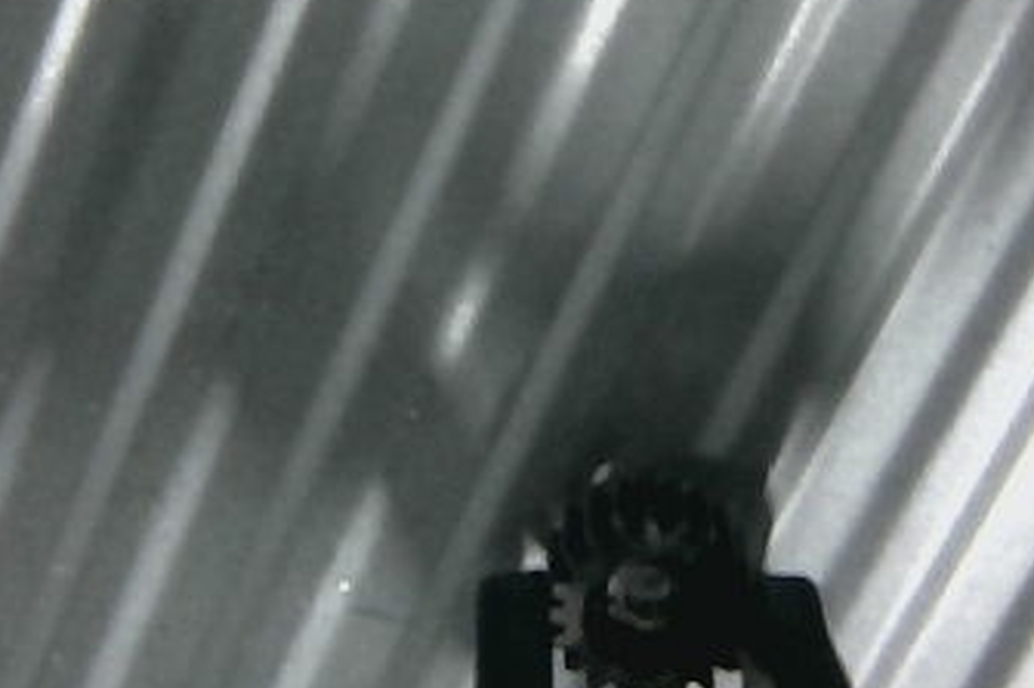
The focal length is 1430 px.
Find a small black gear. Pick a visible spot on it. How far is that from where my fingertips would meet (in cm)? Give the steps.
Where the fingertips would meet: pixel (648, 678), depth ≈ 16.0 cm
Small black gear: pixel (646, 566), depth ≈ 14.4 cm
Ahead = object depth - fingertip depth = 14.4 - 16.0 = -1.6 cm
Right of the fingertips ≈ -0.1 cm
Down from the fingertips ≈ -1.7 cm
Straight-line distance = √(ahead² + right² + down²) = √((-1.6)² + (-0.1)² + (-1.7)²) = 2.3 cm
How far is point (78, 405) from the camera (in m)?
0.155
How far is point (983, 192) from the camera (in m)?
0.146
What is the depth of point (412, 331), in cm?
15.2
